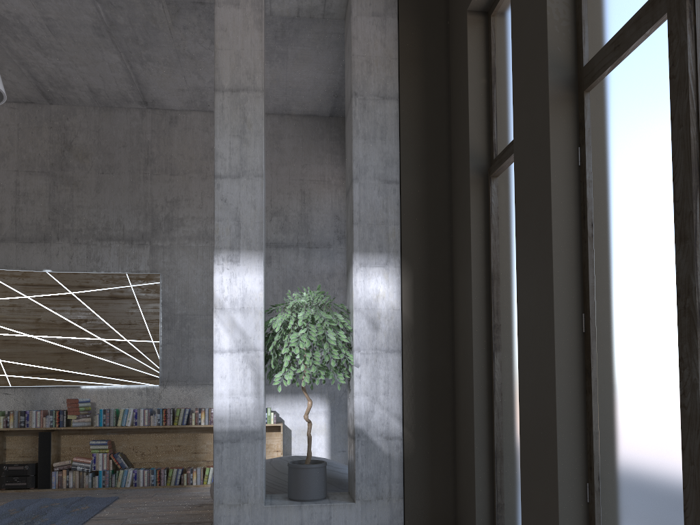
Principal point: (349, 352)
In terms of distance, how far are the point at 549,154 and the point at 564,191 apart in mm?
220

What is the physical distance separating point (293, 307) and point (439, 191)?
1.60 metres

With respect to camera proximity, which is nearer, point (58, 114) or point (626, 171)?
point (626, 171)

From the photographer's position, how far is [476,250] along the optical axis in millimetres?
4622

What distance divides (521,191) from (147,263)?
5.89m

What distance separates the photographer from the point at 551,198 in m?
3.26

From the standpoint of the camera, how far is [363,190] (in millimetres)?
5058

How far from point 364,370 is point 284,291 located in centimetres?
366

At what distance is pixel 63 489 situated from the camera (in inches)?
299

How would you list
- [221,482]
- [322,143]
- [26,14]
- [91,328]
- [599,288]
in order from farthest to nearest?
[322,143]
[91,328]
[26,14]
[221,482]
[599,288]

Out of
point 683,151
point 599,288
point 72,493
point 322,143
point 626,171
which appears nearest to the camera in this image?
point 683,151

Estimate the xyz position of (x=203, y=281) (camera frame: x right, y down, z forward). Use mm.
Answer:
(-2012, -972, 8225)

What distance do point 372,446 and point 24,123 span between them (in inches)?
264

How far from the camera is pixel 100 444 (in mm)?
7715

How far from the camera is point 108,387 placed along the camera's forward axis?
8009 millimetres

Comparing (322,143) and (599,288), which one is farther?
(322,143)

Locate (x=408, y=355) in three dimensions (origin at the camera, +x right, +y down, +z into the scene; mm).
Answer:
(491, 19, 5035)

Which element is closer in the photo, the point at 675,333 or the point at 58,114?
the point at 675,333

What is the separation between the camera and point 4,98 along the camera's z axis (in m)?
3.51

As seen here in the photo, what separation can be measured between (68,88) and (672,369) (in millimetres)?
7922

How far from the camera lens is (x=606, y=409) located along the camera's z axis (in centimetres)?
308

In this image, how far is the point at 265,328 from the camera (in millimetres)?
5002

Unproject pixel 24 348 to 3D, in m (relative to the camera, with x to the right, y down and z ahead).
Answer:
(-4.24, -0.06, 7.80)
